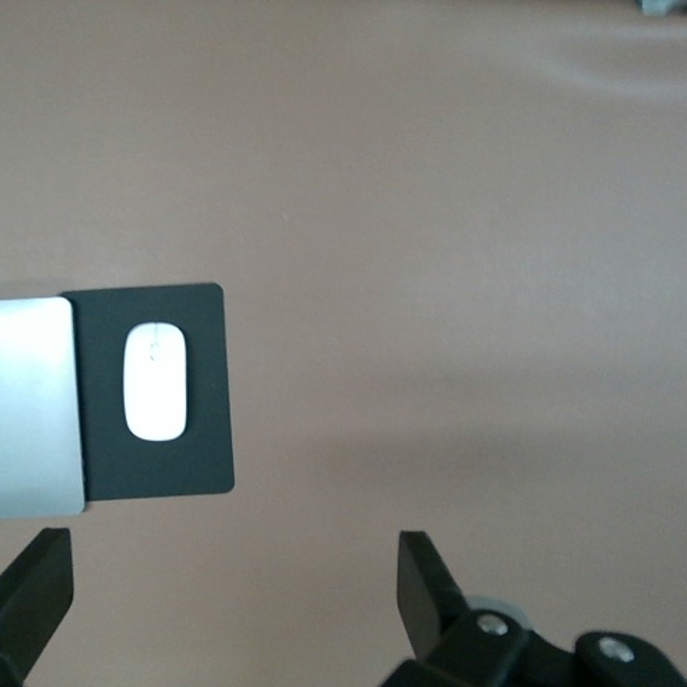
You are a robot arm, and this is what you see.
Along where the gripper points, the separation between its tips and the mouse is thirty-seven centimetres.
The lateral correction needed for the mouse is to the left.
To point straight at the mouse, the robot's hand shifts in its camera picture up.
